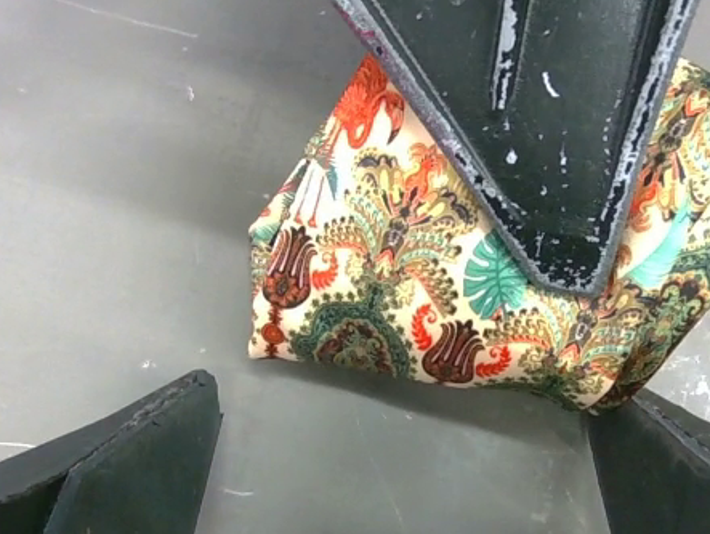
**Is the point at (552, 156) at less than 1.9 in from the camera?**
No.

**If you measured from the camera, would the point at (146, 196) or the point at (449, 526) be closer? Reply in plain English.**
Between the point at (146, 196) and the point at (449, 526), the one closer to the camera is the point at (449, 526).

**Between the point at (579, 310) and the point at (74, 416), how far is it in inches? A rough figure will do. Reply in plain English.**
The point at (74, 416) and the point at (579, 310) are 5 in apart.

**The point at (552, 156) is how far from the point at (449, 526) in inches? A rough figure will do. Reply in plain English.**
distance from the point at (449, 526) to the point at (552, 156) is roughly 4 in

